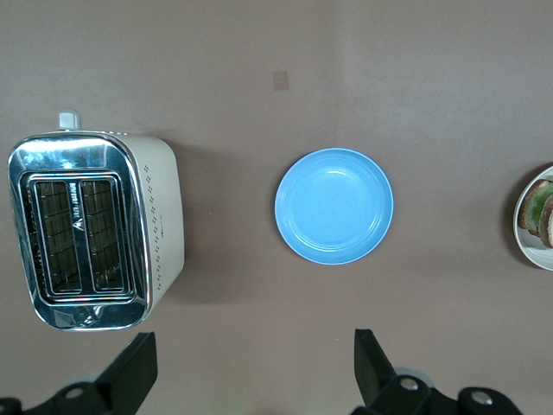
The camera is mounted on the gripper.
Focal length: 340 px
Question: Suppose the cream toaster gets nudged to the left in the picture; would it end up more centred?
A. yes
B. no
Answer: B

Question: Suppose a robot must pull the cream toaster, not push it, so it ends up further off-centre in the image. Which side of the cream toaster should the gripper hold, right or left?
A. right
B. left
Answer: B

